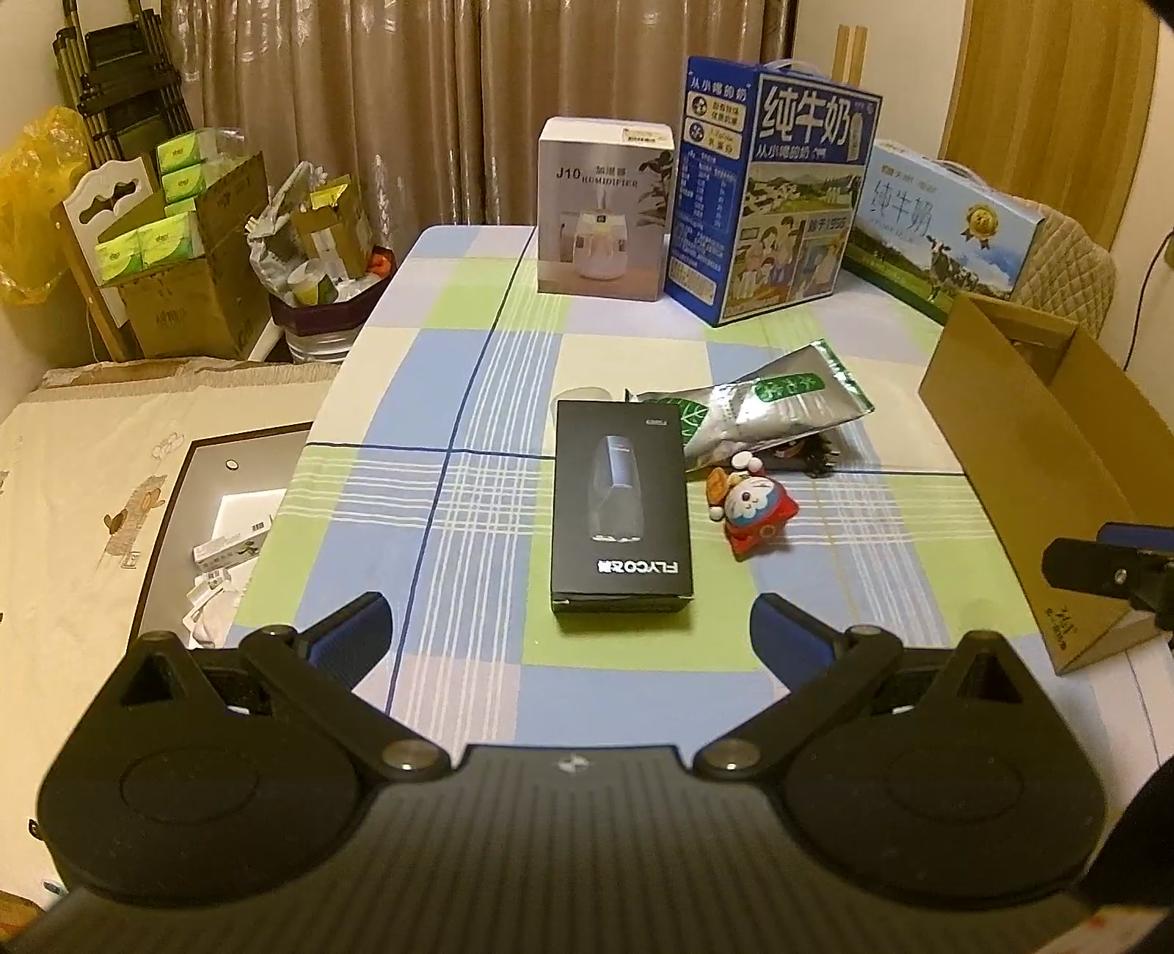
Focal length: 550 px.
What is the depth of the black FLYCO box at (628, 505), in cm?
31.6
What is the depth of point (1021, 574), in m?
0.328
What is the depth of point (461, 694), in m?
0.284
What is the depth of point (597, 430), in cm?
33.4
